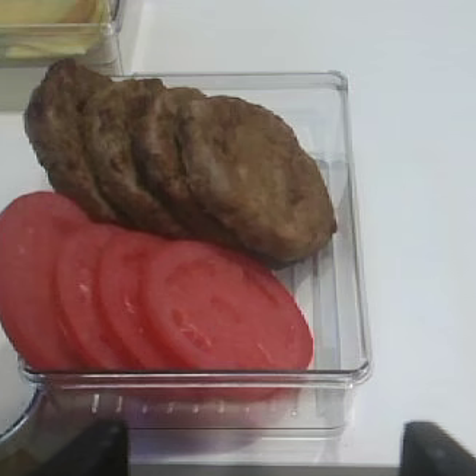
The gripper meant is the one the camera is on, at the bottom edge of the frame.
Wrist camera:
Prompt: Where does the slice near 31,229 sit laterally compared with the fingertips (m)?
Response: 0.089 meters to the left

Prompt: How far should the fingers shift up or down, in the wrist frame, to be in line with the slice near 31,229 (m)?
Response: 0.002 meters up

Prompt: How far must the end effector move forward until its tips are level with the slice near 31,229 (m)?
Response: approx. 0.165 meters

